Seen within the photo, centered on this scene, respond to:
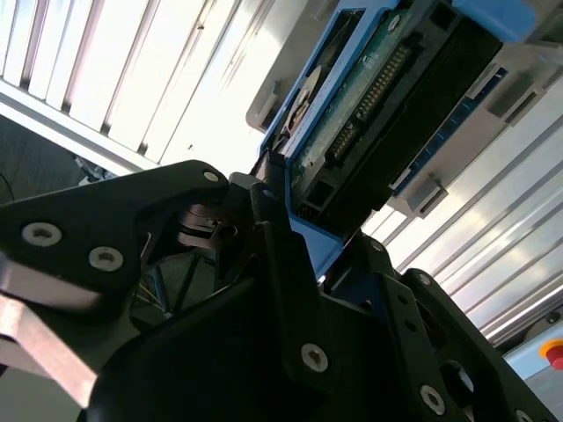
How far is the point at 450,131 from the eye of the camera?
29.9 centimetres

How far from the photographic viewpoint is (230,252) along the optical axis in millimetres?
114

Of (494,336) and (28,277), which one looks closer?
(28,277)

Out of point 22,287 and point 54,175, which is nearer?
point 22,287

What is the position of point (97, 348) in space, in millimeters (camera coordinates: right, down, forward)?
(-33, 26, 63)

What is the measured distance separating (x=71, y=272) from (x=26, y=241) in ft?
0.035

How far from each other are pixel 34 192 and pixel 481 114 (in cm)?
156.1

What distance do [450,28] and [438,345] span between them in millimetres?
95

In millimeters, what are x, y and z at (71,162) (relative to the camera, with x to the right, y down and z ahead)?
(-778, -172, 1289)

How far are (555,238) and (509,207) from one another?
74 mm

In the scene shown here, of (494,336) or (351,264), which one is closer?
(351,264)

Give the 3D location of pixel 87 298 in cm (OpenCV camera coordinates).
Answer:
(-3.5, 1.7, 6.3)

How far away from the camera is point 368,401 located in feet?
0.235

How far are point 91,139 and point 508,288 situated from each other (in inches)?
20.01

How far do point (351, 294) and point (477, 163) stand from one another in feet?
0.963

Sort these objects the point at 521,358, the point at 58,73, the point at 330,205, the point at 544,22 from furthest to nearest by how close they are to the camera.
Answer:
the point at 521,358 → the point at 58,73 → the point at 544,22 → the point at 330,205

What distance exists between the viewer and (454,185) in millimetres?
360

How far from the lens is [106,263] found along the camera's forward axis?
2.69 inches

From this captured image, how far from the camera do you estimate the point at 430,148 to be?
312mm

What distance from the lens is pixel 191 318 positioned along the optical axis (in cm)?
7.0

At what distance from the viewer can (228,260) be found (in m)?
0.112

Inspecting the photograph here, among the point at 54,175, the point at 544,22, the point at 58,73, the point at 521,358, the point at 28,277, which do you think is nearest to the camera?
the point at 28,277

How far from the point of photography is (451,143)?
32.6 cm
